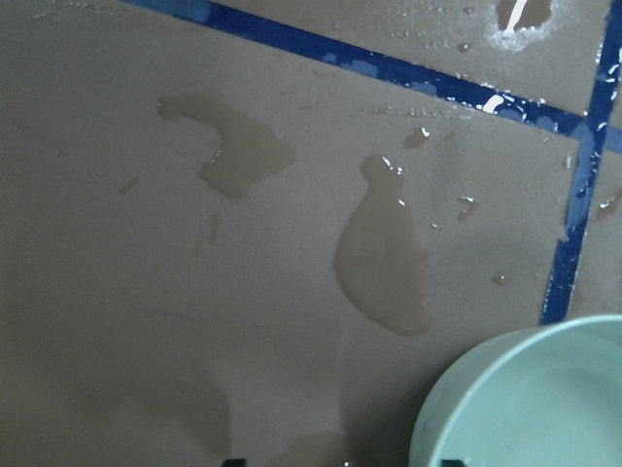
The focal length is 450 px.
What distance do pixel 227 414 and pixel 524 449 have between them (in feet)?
0.360

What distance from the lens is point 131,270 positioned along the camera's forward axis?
0.535 feet

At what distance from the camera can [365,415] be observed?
0.549 feet

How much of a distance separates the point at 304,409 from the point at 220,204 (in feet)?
0.266

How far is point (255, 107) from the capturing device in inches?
6.68

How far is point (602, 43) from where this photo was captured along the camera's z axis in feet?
0.598

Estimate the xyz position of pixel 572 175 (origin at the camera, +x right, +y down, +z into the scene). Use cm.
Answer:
(10.3, -2.4, 17.9)

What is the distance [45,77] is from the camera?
0.164 m

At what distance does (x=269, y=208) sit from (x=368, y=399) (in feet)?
0.262

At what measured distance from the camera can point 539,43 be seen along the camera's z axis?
0.180 meters

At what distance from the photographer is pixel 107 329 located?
16.2 centimetres

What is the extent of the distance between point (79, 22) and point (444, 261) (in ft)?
0.533

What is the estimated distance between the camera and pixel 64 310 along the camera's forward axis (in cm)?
16.1

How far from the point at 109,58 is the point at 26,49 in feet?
0.097

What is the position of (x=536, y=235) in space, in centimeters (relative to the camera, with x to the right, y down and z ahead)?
(8.8, 0.0, 17.6)

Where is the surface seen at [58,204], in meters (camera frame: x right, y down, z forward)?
(-0.091, -0.011, 0.162)

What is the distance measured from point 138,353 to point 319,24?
0.458ft

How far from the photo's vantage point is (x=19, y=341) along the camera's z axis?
159 millimetres
